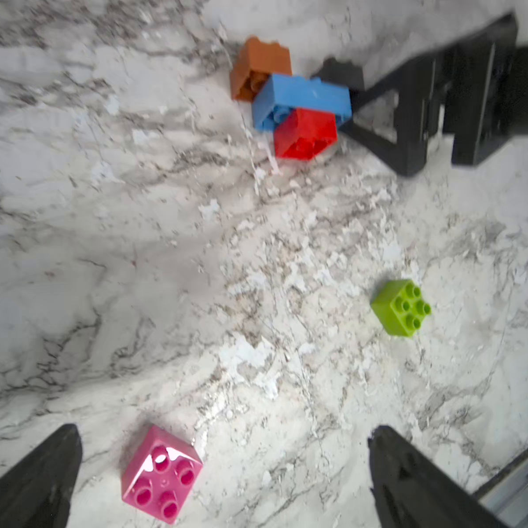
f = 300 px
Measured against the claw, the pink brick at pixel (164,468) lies left.
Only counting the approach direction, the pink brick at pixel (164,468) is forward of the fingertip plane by 3.1 cm.
